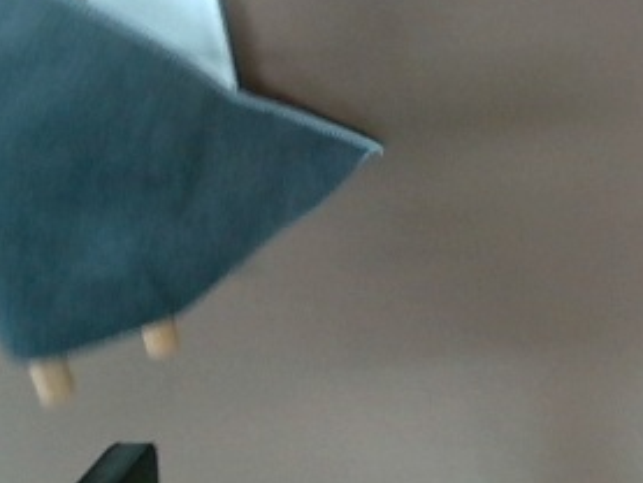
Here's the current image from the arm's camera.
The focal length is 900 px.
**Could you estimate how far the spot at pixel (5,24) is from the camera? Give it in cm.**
~34.5 cm

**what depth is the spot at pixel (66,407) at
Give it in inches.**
~24.3 in

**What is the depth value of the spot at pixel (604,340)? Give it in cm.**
~54.4 cm

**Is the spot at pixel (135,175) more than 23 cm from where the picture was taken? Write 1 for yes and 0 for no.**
1

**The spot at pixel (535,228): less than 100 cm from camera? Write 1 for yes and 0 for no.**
1

